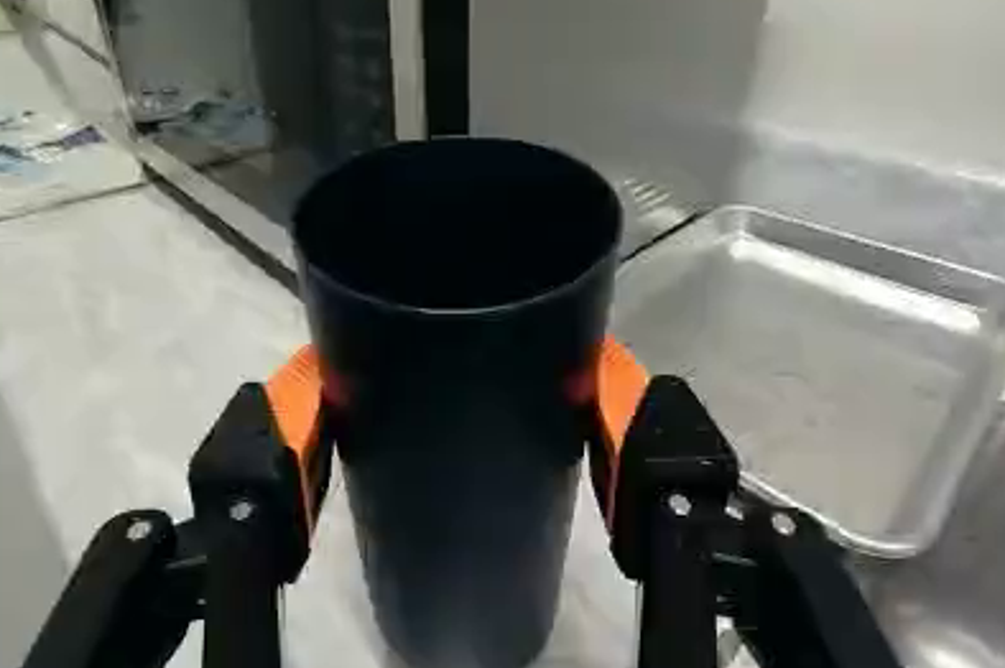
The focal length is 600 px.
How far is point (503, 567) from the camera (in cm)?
16.0
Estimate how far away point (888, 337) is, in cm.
42.7
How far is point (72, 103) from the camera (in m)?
0.703
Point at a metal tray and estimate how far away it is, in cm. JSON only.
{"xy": [848, 360], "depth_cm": 40.6}
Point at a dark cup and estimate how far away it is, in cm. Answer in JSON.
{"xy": [457, 258], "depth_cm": 19.1}
